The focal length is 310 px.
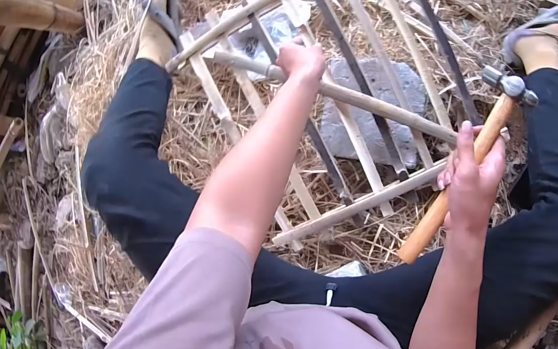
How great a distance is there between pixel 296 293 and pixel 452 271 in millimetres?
225

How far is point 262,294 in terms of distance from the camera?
42.0 centimetres

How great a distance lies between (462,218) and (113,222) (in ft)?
1.472

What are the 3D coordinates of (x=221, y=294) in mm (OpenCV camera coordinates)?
(-48, 96, 234)

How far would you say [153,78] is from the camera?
0.621 metres

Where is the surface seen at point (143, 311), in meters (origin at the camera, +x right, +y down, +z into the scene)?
(-0.107, 0.103, 0.205)

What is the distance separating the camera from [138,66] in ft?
2.038

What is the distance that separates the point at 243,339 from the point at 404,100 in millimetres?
473

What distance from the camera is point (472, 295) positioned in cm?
28.8

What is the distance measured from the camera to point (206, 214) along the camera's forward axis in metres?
0.301

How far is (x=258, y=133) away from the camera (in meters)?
0.360

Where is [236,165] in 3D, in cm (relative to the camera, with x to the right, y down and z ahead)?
(-4.5, -1.0, 33.0)

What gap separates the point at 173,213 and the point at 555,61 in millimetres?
751

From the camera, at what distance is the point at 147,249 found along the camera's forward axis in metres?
0.410

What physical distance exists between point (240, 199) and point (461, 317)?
0.294 metres

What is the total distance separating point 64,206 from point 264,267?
859mm

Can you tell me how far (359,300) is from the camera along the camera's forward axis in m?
0.428

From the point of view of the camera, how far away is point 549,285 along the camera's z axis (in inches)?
10.54
